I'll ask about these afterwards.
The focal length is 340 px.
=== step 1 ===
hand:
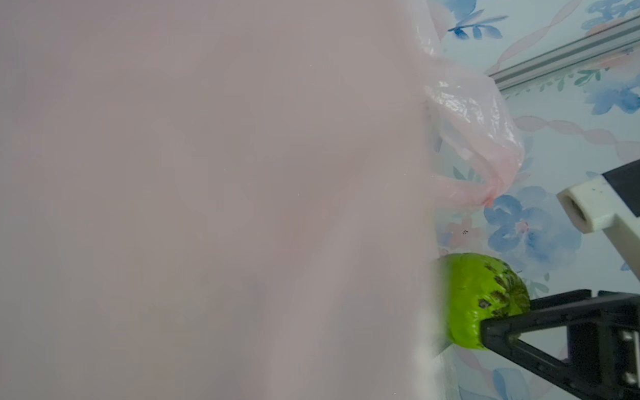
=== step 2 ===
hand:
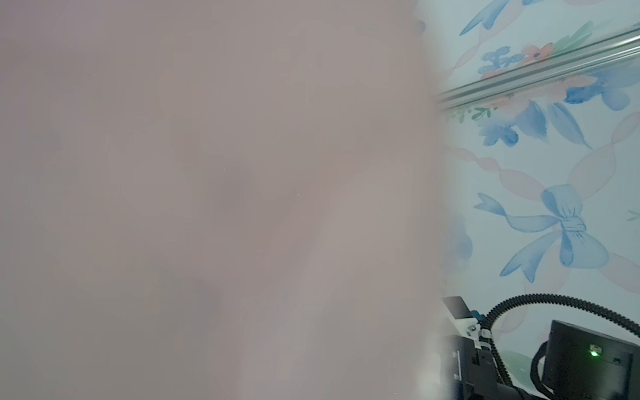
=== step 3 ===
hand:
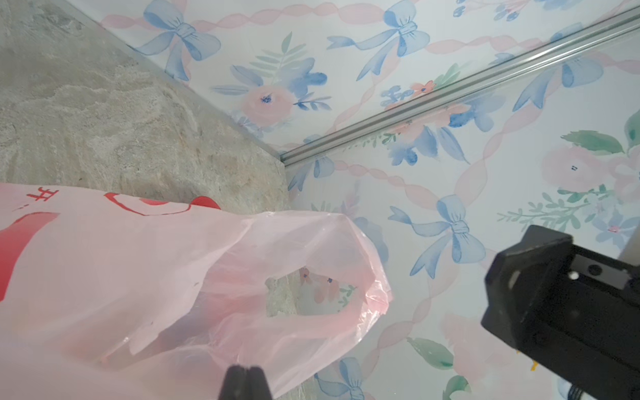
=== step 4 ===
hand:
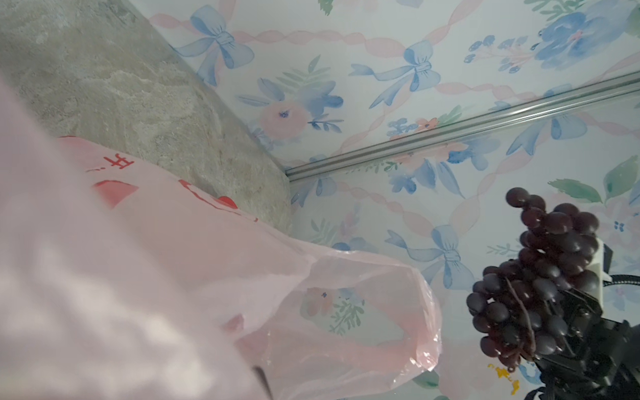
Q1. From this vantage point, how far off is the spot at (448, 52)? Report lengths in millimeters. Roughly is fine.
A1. In this image, the depth of the spot at (448, 52) is roughly 734 millimeters.

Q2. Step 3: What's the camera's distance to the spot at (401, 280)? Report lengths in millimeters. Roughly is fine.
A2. The camera sees the spot at (401, 280) at a depth of 847 millimeters.

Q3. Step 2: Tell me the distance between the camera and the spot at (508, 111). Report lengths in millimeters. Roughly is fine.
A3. From the look of it, the spot at (508, 111) is 808 millimeters from the camera.

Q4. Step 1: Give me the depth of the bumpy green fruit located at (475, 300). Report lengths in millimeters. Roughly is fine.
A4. The bumpy green fruit located at (475, 300) has a depth from the camera of 276 millimeters.

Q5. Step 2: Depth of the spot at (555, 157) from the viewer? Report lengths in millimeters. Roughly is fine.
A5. From where the picture was taken, the spot at (555, 157) is about 758 millimeters away.

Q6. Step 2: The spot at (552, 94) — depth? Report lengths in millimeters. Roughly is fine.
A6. From where the picture was taken, the spot at (552, 94) is about 784 millimeters away.

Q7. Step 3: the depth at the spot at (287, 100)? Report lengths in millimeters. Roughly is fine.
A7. The range from the camera to the spot at (287, 100) is 779 millimeters.

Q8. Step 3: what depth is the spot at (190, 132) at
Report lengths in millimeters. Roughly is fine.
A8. From the look of it, the spot at (190, 132) is 599 millimeters from the camera.

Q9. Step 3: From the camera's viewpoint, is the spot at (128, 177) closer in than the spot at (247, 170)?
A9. yes

